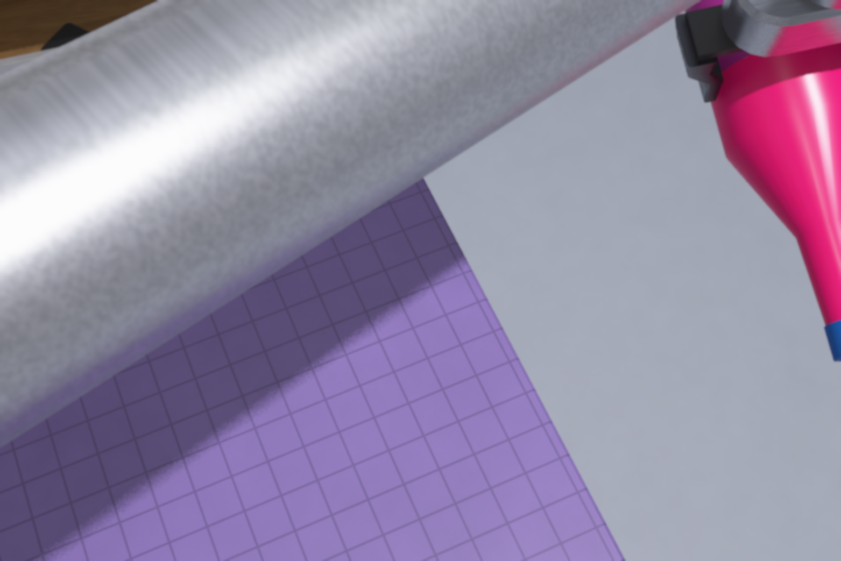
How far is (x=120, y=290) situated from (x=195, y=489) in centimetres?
40.7

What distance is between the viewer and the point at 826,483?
1.428 metres

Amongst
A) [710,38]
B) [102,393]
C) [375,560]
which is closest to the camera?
[710,38]

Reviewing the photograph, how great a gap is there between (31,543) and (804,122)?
432 millimetres

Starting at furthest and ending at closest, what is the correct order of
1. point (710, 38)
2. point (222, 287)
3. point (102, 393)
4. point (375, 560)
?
point (102, 393), point (375, 560), point (710, 38), point (222, 287)

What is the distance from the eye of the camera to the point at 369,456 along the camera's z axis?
567mm

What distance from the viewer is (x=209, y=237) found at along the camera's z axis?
0.588ft

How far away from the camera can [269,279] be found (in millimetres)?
617

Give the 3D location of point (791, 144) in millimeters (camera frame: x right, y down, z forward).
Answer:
(179, -66, 526)

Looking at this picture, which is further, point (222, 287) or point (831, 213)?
point (831, 213)

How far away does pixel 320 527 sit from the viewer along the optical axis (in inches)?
21.64

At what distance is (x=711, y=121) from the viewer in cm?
170.4

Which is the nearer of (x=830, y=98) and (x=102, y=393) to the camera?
(x=830, y=98)

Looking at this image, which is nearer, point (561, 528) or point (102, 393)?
point (561, 528)

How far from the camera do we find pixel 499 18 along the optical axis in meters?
0.207

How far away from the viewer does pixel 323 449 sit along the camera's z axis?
569 mm

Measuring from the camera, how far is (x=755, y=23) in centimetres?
46.6

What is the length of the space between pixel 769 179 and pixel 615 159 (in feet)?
3.760

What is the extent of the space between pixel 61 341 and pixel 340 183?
0.183 feet

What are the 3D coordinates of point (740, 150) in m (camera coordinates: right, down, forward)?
(0.160, -0.065, 0.546)

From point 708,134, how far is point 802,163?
1.207 metres

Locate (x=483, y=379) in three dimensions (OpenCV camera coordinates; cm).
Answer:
(3.4, 5.3, 58.7)

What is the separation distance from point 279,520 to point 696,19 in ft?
1.035
